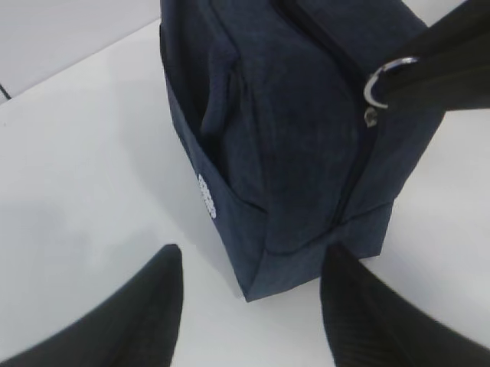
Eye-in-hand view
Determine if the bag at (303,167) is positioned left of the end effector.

no

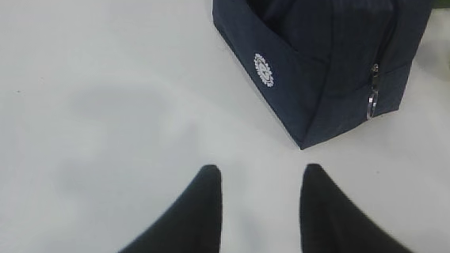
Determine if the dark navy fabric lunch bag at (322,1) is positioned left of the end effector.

no

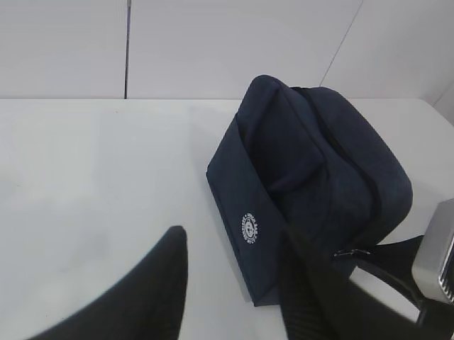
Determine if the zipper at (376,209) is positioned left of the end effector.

no

